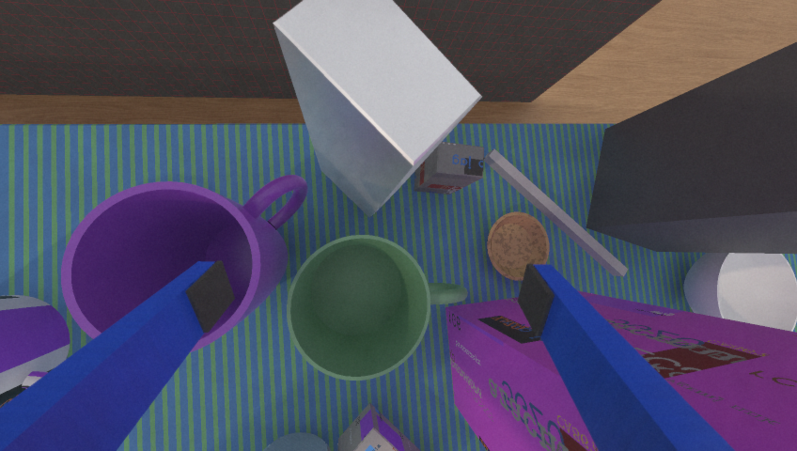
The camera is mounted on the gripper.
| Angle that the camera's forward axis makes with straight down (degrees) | 11 |
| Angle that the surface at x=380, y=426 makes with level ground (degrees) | 89 |
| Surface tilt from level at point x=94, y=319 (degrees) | 88 |
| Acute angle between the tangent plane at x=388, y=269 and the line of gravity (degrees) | 89 |
